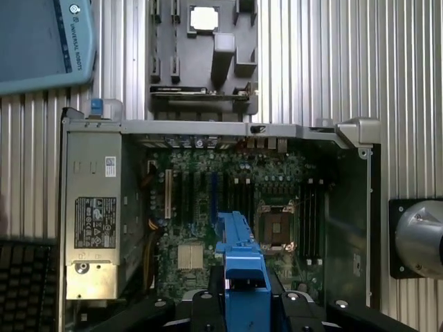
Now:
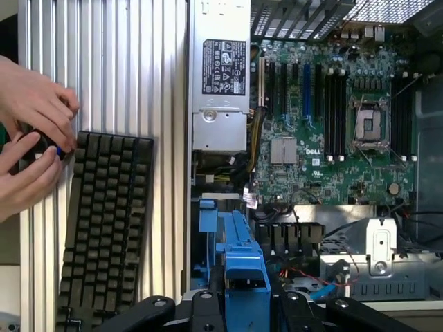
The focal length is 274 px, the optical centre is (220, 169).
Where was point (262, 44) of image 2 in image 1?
[172, 154]
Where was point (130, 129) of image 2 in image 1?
[47, 234]
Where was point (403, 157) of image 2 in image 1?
[308, 261]
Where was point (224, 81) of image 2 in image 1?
[95, 235]
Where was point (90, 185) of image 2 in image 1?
[1, 295]
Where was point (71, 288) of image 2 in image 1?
out of view
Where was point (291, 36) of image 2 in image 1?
[197, 147]
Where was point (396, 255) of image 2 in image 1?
out of view
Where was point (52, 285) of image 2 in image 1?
out of view
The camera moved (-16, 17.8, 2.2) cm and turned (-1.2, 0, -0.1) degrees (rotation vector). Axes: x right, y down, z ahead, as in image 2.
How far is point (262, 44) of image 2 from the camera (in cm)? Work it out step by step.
Match in image 1: (172, 154)
Lens distortion: small
With the camera's turn undone = (172, 154) rotated by (1.2, 0, 0.1) degrees = (172, 148)
Disparity in y = 148 - 44 = 104 px
Pixels from centre = 148 - 169 = -21 px
Depth = (focal length × move down - pixels from centre × move ahead) / disparity = (274 × 17.8 - (-21) × 2.2) / 104 = (4877.2 - (-46.2)) / 104 = 4923.4 / 104 = 47.3 cm
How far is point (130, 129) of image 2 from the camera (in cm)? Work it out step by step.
Match in image 1: (47, 234)
Lens distortion: small
With the camera's turn undone = (47, 234) rotated by (1.2, 0, 0.1) degrees = (48, 228)
Disparity in y = 228 - 129 = 99 px
Pixels from centre = 228 - 169 = 59 px
Depth = (focal length × move down - pixels from centre × move ahead) / disparity = (274 × 17.8 - 59 × 2.2) / 99 = (4877.2 - 129.8) / 99 = 4747.4 / 99 = 48.0 cm
